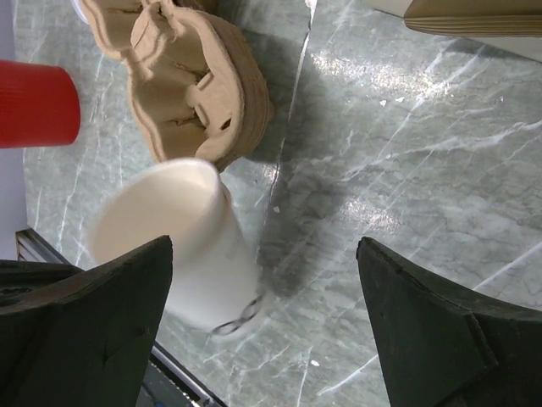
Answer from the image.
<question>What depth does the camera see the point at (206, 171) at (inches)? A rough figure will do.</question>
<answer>8 in</answer>
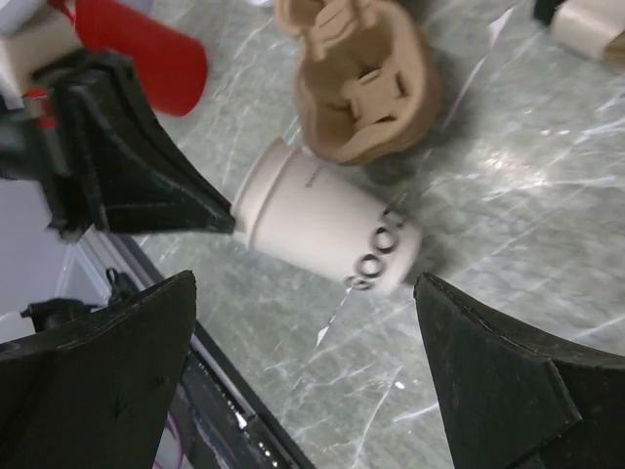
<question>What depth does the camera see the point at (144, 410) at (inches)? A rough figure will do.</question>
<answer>4 in</answer>
